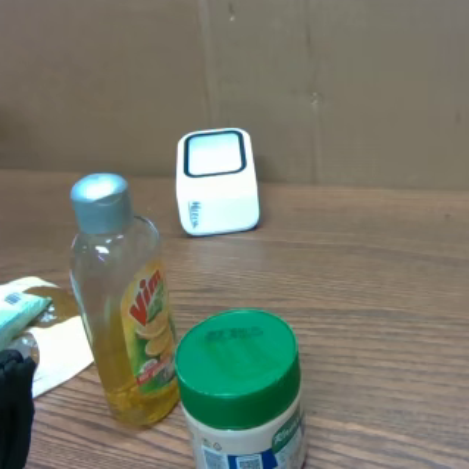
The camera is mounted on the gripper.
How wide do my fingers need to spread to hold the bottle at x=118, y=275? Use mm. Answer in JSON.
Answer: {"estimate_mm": 49}
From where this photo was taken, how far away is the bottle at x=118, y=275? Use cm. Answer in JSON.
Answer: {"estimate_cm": 27.2}
